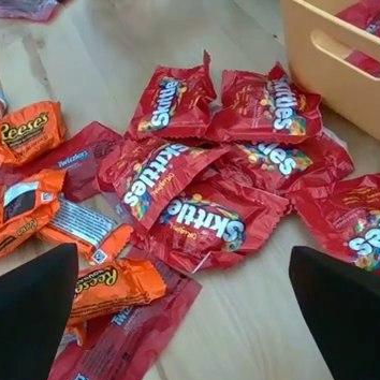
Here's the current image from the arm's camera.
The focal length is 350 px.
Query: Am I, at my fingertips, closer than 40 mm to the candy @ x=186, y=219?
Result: No
